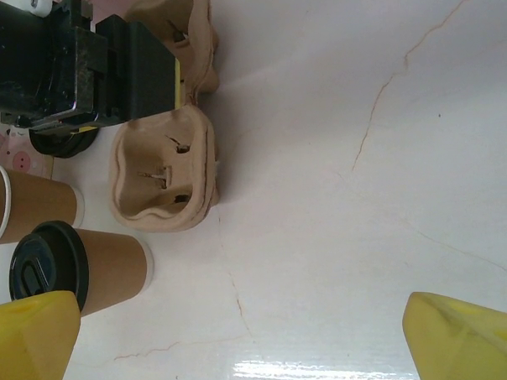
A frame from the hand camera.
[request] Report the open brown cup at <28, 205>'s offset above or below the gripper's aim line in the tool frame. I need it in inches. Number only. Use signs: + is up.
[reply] -4
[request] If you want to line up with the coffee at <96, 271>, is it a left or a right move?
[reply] left
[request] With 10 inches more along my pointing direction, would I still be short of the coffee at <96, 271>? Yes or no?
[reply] No
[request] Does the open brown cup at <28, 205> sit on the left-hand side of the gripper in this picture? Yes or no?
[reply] Yes
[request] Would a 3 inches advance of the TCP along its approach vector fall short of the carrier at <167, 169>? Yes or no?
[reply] Yes
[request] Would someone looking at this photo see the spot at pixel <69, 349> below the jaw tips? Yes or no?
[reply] Yes
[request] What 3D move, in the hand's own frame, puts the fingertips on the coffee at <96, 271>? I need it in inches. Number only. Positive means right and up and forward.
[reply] [-5, -4, 5]
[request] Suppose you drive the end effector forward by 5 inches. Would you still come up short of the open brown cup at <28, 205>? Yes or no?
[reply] Yes
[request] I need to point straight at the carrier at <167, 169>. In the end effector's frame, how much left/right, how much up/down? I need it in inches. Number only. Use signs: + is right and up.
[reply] [-3, -2]
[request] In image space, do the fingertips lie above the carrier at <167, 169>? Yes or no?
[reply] No
